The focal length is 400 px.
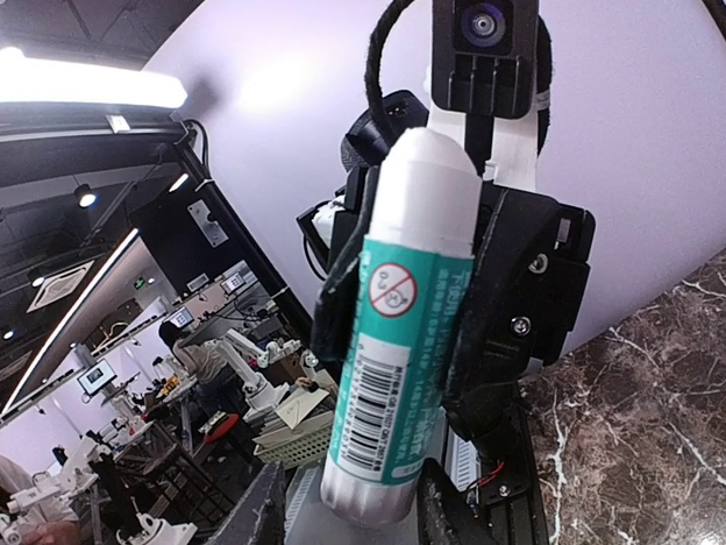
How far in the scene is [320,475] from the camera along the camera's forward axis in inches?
29.68

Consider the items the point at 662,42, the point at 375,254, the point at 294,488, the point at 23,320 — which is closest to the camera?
the point at 375,254

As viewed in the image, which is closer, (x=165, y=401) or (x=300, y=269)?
(x=300, y=269)

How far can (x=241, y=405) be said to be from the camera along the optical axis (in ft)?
9.699

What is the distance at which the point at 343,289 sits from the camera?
0.278ft

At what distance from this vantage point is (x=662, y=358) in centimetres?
44.7

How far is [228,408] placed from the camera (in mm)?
2995

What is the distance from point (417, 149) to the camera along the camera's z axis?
76 mm

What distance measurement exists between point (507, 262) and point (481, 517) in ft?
1.539

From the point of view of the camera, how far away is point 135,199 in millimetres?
4071

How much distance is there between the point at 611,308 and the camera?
614mm

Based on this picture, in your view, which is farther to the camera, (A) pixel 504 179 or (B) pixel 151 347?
(B) pixel 151 347

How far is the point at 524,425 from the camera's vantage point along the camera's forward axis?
0.541m

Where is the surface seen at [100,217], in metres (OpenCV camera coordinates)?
(-2.906, -0.618, 3.742)

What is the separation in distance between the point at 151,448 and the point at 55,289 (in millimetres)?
2601

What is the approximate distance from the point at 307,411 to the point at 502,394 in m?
0.442

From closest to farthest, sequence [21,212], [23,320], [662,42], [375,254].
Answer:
[375,254], [662,42], [21,212], [23,320]

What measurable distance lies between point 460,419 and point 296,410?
0.463m

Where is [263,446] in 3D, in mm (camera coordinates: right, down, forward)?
(-228, 403, 845)

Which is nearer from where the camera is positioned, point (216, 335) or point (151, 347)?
point (216, 335)

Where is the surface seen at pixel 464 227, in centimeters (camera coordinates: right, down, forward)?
(2.0, -0.9, 7.6)

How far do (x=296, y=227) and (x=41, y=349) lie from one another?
5.001 metres

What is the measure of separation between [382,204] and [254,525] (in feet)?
0.222
